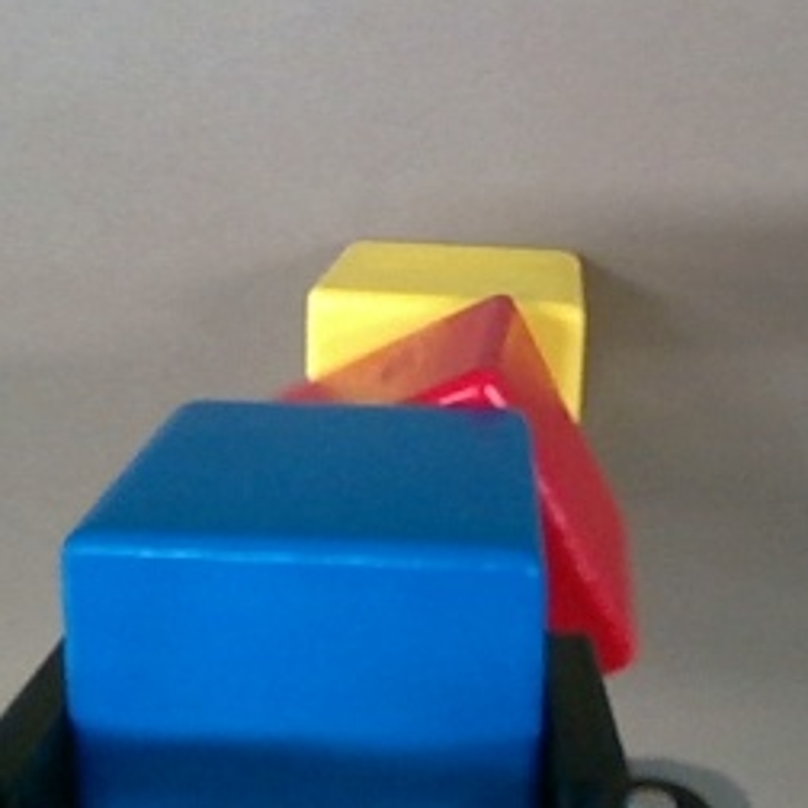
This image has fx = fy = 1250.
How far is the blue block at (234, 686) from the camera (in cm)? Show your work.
Actual size: about 5.1 cm
Edges: (65, 686), (543, 686)
Size in pixels = 543 - 65 = 478 px
Depth = focal length * actual size / size in pixels = 1250 * 5.1 / 478 = 13.3 cm
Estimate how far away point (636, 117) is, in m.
0.26
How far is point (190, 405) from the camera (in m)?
0.17
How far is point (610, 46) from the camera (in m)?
0.25
